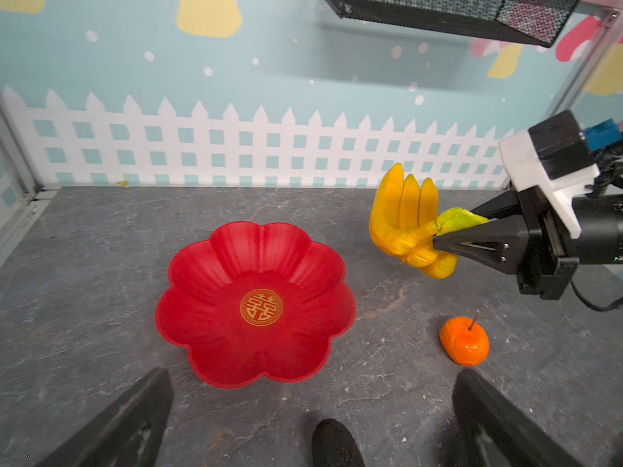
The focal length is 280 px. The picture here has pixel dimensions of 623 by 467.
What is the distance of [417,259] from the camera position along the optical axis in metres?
0.334

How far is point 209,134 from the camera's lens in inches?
23.12

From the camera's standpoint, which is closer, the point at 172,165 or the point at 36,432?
the point at 36,432

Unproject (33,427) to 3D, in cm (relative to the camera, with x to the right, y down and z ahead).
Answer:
(-27.3, 17.7, 28.2)

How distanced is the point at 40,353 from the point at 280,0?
0.590 meters

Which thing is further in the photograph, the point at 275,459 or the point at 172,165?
the point at 172,165

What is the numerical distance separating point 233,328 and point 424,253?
0.849 ft

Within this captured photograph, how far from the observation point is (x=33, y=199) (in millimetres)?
539

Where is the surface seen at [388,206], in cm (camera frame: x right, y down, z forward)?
(11.3, -3.8, 41.6)

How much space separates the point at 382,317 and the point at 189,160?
1.619ft

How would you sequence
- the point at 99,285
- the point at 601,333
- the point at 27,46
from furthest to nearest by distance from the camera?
the point at 601,333, the point at 27,46, the point at 99,285

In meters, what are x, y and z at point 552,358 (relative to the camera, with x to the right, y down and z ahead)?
(0.359, 0.174, 0.429)

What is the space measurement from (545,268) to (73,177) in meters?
0.781

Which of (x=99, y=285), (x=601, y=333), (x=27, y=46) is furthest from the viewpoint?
(x=601, y=333)

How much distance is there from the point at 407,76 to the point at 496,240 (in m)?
0.476

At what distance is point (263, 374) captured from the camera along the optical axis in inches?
11.82

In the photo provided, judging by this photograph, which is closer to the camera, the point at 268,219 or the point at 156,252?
the point at 156,252

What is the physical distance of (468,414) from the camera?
8.7cm

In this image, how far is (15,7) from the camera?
16.27 inches

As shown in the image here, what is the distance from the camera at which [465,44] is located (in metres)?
0.592

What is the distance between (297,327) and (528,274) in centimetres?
27.1

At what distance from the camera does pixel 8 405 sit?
0.954 feet

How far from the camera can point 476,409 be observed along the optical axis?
83 mm
